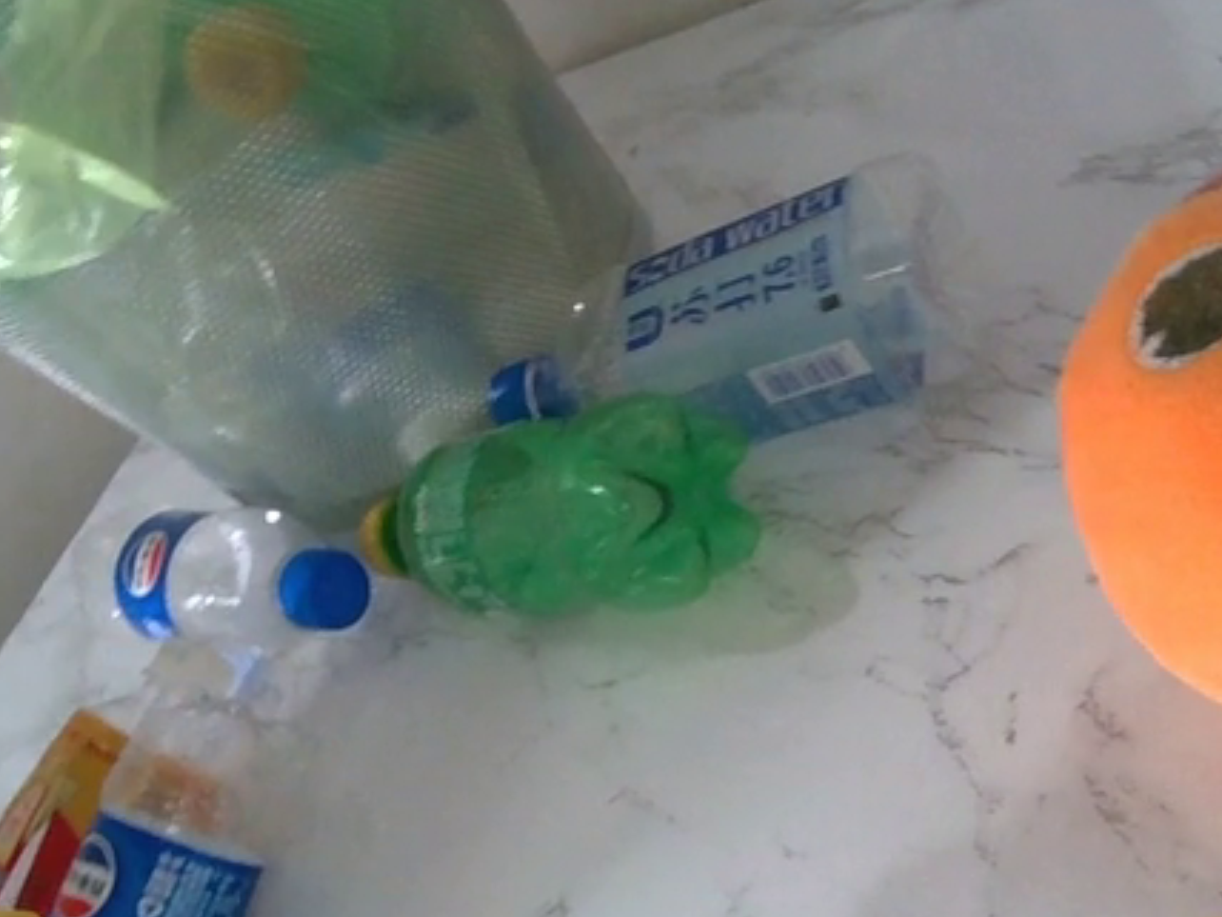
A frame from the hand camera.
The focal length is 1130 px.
Input: Tell me the width of the green bottle at column 601, row 507 in the real world.
1) 3.3 inches 2) 4.8 inches 3) 2.2 inches
Output: 3) 2.2 inches
Input: Depth of the green bottle at column 601, row 507 from the viewer?
1) 48.5 inches 2) 19.0 inches 3) 11.9 inches 4) 30.4 inches
Output: 3) 11.9 inches
